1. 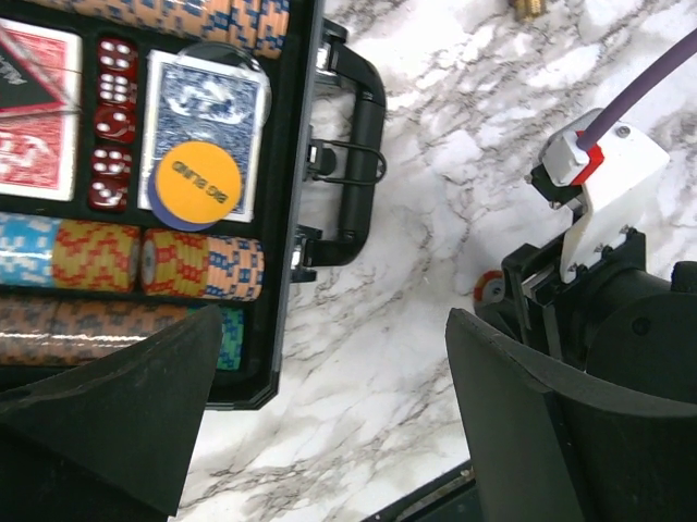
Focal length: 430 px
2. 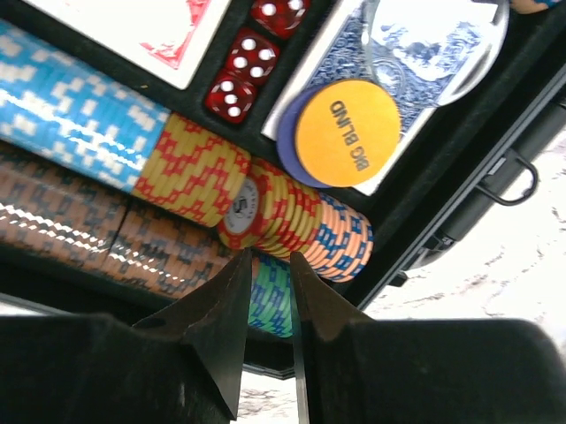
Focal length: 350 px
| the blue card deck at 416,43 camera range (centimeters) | 14.1 |
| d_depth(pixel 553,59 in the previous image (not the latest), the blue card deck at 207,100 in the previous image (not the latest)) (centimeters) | 9.6 |
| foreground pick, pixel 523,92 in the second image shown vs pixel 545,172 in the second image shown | pixel 523,92 in the second image shown |
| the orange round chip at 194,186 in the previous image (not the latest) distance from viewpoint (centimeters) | 24.9 |
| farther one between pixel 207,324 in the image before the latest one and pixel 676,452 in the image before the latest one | pixel 207,324 in the image before the latest one |
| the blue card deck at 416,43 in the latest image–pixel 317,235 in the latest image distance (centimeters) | 9.1 |
